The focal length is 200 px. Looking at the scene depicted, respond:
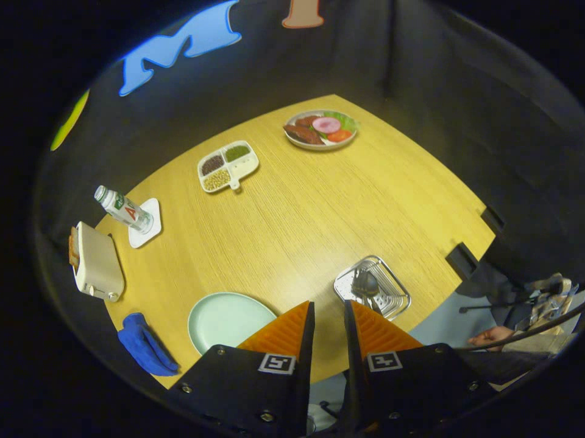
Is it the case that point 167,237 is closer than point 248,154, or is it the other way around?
point 167,237

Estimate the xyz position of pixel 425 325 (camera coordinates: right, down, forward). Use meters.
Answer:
(0.796, 0.791, 0.849)

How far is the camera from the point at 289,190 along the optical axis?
1.432ft

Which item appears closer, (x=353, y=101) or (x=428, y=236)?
(x=428, y=236)

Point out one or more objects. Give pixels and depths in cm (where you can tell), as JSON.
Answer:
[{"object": "pale green plate", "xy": [228, 320], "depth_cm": 29.6}, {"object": "white coaster", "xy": [147, 236]}, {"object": "toaster", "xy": [97, 261]}, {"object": "wire cutlery holder", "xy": [372, 286]}, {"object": "blue cloth", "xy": [144, 345]}, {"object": "bottle", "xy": [123, 209]}]

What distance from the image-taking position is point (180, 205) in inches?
17.73

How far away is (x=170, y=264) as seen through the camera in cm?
37.1

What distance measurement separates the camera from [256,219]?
407mm

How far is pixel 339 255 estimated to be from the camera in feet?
1.136

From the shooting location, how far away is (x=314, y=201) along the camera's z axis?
1.359 feet

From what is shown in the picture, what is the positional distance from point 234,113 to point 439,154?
71.4 centimetres

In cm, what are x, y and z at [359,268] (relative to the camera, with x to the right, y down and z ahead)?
(11.3, 9.9, 31.4)

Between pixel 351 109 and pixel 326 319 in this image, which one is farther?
pixel 351 109

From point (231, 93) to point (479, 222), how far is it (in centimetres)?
80.9

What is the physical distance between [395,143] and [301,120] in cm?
29.9

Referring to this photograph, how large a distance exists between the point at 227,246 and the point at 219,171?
23.0 centimetres

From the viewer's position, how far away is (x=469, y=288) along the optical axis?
88.9cm

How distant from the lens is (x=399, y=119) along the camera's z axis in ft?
1.943
